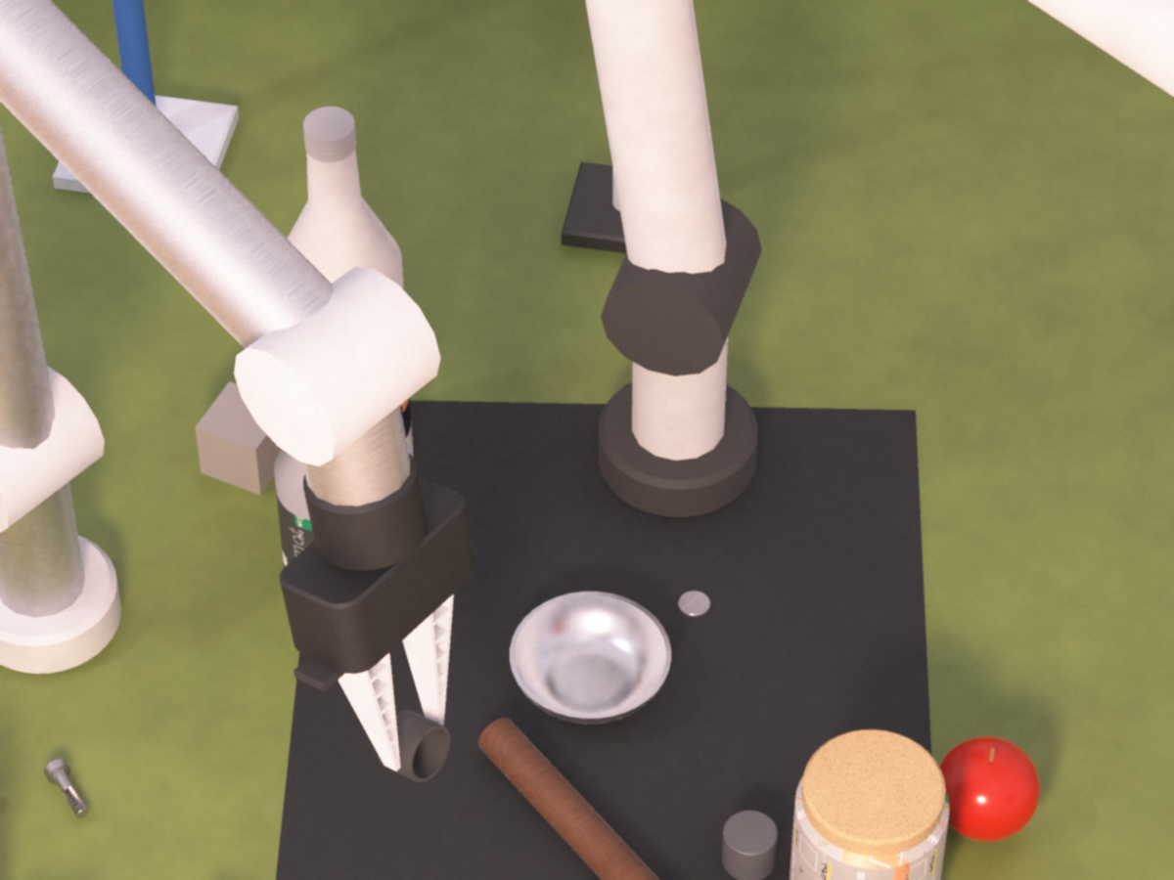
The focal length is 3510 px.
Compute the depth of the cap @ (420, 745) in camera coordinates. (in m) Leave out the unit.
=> 1.95
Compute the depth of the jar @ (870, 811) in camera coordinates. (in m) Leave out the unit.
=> 1.97
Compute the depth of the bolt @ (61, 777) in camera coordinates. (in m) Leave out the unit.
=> 2.10
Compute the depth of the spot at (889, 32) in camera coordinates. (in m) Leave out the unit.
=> 2.56
